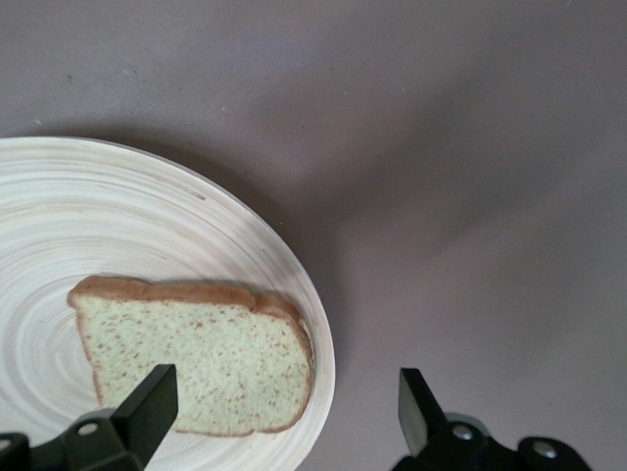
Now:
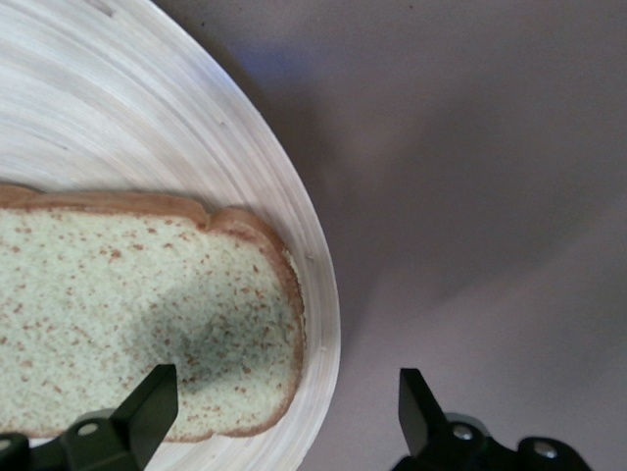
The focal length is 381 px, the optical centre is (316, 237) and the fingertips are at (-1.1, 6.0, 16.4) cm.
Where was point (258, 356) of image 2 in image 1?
[284, 383]
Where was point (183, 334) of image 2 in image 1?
[238, 370]
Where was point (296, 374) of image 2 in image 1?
[307, 393]
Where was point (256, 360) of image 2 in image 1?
[282, 385]
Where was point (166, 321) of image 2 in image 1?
[227, 362]
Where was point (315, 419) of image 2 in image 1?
[320, 421]
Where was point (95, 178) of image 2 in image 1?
[181, 273]
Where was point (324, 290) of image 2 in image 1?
[324, 342]
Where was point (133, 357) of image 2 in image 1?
[206, 384]
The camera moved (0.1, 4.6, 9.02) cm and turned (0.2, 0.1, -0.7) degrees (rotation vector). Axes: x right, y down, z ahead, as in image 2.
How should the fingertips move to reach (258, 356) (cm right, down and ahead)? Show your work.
Match in image 1: (284, 383)
Lens distortion: small
With the camera's turn undone = (284, 383) rotated by (-0.2, -0.1, 0.7) degrees = (281, 384)
Disparity in y = 384 - 356 = 28 px
Pixels from centre = 384 - 237 = 147 px
Depth = (focal length · move down - pixels from centre · move ahead) / disparity = (381 · 4.6 - 147 · 9.02) / 28 = (1752.6 - 1325.94) / 28 = 426.66 / 28 = 15.2 cm
Right of the camera = (x - centre x) · depth / focal length = (258 - 316) · 15.2 / 381 = -2.3 cm
Down from the camera = (y - centre y) · depth / focal length = (356 - 237) · 15.2 / 381 = 4.7 cm
From the fingertips = (right, down, depth) - fingertips = (-2.3, 4.7, 15.2) - (-1.1, 6.0, 16.4) = (-1.2, -1.3, -1.2) cm
Between the fingers? maybe
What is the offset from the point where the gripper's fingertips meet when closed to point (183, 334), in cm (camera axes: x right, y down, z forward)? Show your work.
Match in image 1: (238, 370)
Lens distortion: small
With the camera's turn undone = (238, 370) rotated by (-0.2, -0.1, 0.7) degrees = (236, 371)
Disparity in x = 236 - 183 = 53 px
Pixels from centre = 236 - 316 = -80 px
Depth = (focal length · move right - pixels from centre · move ahead) / disparity = (381 · 0.1 - (-80) · 9.02) / 53 = (38.1 - (-721.6)) / 53 = 759.7 / 53 = 14.3 cm
Right of the camera = (x - centre x) · depth / focal length = (183 - 316) · 14.3 / 381 = -5.0 cm
Down from the camera = (y - centre y) · depth / focal length = (334 - 237) · 14.3 / 381 = 3.6 cm
From the fingertips = (right, down, depth) - fingertips = (-5.0, 3.6, 14.3) - (-1.1, 6.0, 16.4) = (-3.9, -2.4, -2.1) cm
Between the fingers? no
